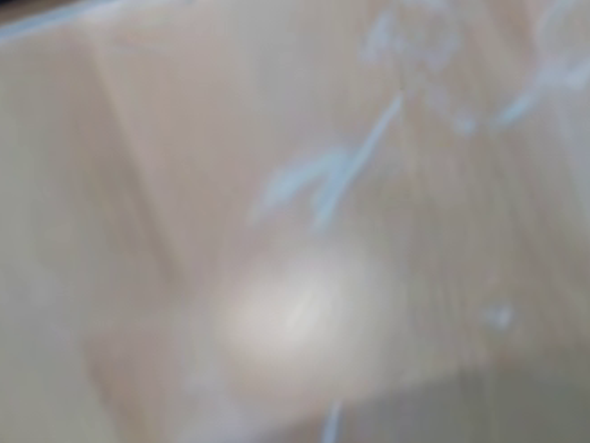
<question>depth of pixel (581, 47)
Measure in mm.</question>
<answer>It's about 333mm away.</answer>
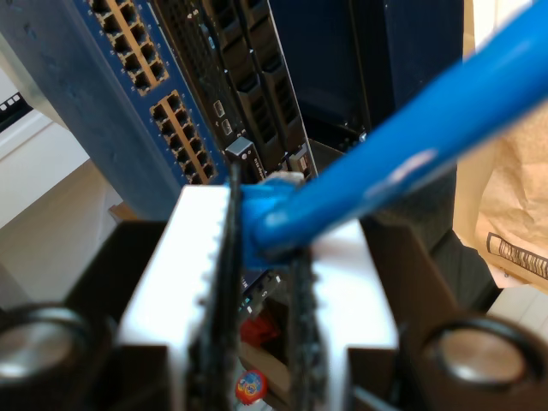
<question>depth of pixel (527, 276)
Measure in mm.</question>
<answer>It's about 533mm away.</answer>
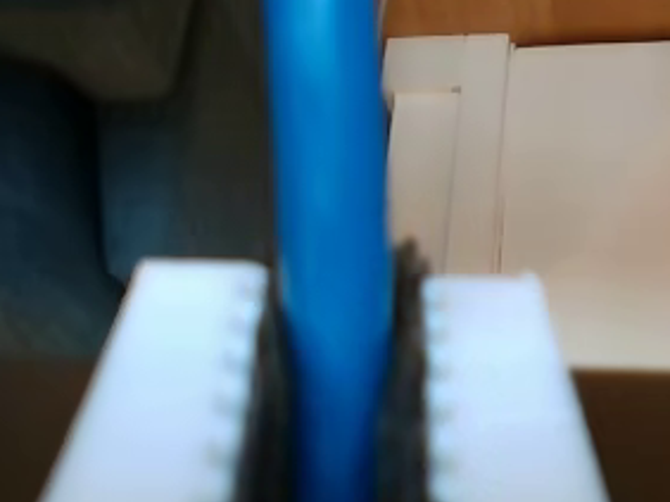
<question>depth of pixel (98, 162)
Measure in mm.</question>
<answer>It's about 1314mm away.</answer>
